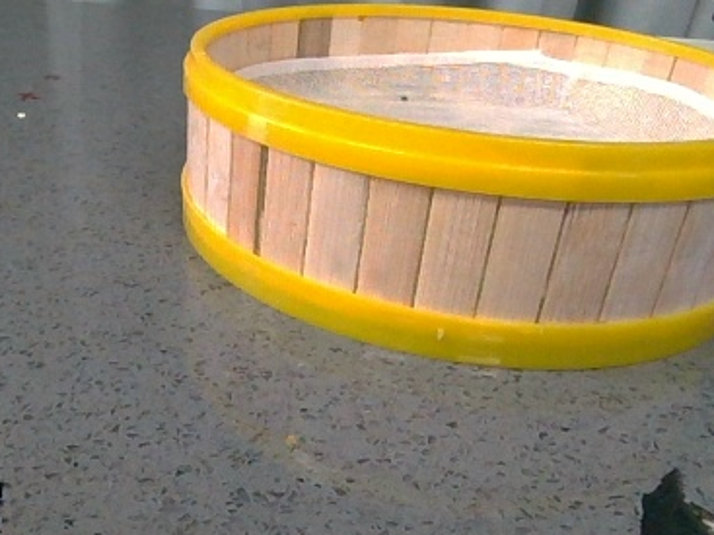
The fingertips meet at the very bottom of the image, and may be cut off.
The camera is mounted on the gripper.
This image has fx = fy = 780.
[request] Determine whether the gripper is lined up with the yellow-rimmed wooden steamer basket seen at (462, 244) to a tolerance of 3 cm. True or false?
[reply] false
[request] How much farther forward along the approach axis is the yellow-rimmed wooden steamer basket than the fingertips? A rough figure will do. Use a full sentence.
[reply] The axial distance from the jaws to the yellow-rimmed wooden steamer basket is 12 cm.
